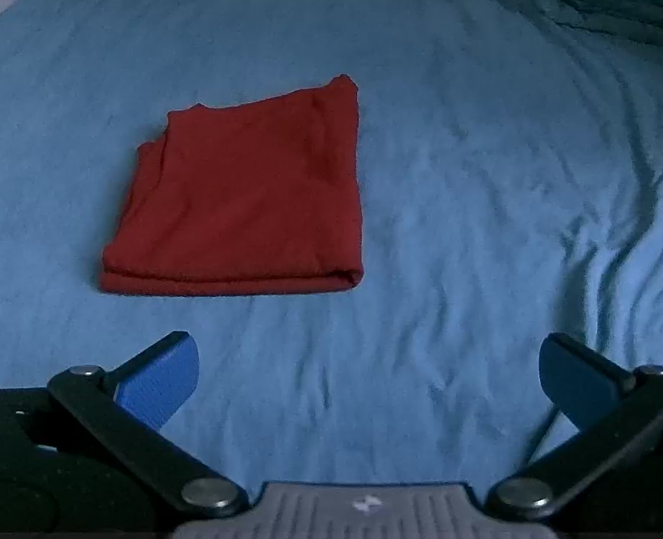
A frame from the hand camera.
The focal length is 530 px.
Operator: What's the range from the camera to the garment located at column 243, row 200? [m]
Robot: The camera is 0.527 m from the garment located at column 243, row 200.
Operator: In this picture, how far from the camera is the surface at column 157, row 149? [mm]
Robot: 592 mm.
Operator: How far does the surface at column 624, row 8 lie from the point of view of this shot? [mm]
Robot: I'd estimate 713 mm.
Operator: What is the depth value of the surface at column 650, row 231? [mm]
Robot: About 470 mm.
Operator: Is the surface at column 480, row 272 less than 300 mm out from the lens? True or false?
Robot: False.
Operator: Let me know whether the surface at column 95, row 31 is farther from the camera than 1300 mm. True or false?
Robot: False.
